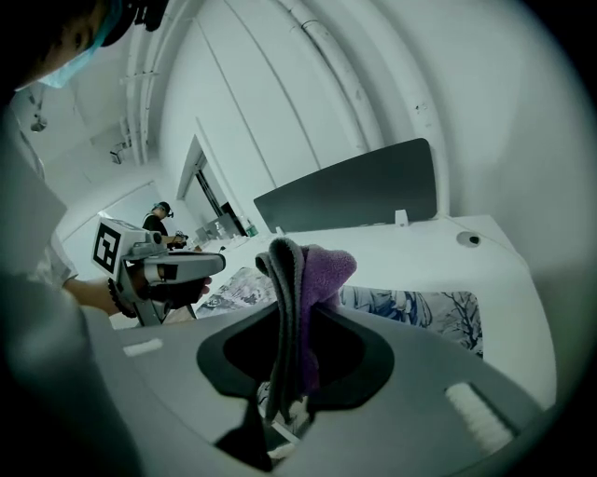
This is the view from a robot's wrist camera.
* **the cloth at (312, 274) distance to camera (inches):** 4.0
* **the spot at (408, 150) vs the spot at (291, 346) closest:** spot at (291, 346)
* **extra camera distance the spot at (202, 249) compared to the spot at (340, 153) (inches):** 44.2
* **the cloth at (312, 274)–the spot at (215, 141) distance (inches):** 47.7
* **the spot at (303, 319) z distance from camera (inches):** 3.6
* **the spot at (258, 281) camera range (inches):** 19.3
